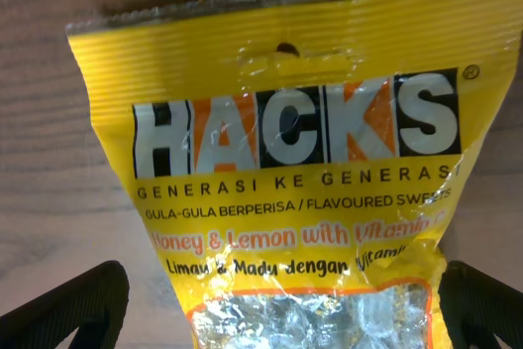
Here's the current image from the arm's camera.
Question: Is the yellow packet at a distance of less than 2 cm from the tips of the gripper fingers?
Answer: no

